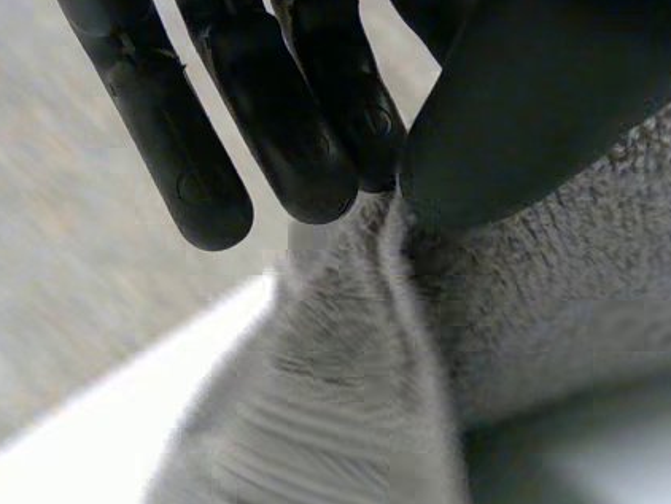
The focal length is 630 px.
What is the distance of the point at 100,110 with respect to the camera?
581mm

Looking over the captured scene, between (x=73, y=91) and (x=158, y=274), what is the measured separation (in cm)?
18.2

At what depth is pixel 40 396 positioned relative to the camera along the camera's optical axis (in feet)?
1.967

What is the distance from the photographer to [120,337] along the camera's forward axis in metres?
0.611

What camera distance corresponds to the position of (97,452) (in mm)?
464

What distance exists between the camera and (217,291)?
0.628 m

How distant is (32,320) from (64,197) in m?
0.115

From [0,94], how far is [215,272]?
0.794 ft

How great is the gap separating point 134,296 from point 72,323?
0.058m

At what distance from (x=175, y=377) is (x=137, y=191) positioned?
7.31 inches

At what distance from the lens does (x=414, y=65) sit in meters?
0.653

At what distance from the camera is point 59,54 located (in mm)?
567

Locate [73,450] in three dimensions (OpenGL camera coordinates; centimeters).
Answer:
(-19.5, -14.9, -49.1)

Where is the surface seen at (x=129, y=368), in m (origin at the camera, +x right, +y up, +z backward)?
(-0.189, -0.107, -0.599)

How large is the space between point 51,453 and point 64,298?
0.145 meters

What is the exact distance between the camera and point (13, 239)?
57.7 centimetres

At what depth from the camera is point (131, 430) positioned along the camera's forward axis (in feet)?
1.548

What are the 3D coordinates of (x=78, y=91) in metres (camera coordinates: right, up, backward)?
(-0.229, 0.145, -0.574)
